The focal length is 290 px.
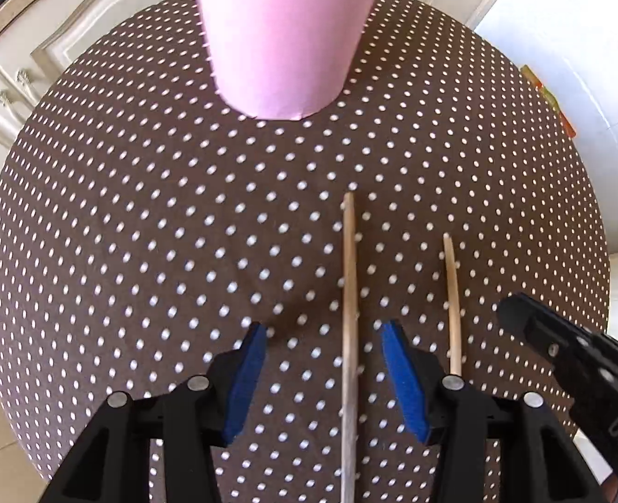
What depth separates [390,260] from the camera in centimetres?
13.7

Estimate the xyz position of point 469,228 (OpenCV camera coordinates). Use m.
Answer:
(0.093, -0.014, 0.146)

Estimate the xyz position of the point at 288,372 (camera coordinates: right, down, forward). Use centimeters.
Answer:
(-1.0, 5.6, 12.3)

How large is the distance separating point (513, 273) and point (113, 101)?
0.281m

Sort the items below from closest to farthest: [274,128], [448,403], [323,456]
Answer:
[448,403] → [323,456] → [274,128]

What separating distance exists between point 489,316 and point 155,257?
0.602 feet

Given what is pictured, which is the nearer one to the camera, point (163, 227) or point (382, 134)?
point (163, 227)

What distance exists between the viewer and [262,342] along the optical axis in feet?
0.364

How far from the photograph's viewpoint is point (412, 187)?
0.476 feet

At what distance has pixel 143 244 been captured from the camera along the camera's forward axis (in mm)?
125

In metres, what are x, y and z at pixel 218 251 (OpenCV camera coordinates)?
(-0.043, 0.000, 0.129)

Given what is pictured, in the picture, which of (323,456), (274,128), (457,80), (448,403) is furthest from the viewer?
(457,80)

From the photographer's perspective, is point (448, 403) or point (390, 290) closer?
point (448, 403)

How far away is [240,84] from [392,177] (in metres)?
0.092

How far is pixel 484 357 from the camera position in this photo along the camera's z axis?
134 mm

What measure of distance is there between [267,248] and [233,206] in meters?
0.027

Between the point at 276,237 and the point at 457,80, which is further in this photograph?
the point at 457,80

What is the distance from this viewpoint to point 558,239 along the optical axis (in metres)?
0.155

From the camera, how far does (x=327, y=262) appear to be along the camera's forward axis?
13.3 cm

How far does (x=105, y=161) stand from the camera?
0.422 feet

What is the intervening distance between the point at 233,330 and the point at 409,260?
3.63 inches

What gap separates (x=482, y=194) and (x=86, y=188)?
238 millimetres

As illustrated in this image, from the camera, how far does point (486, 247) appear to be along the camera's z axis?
14.5cm
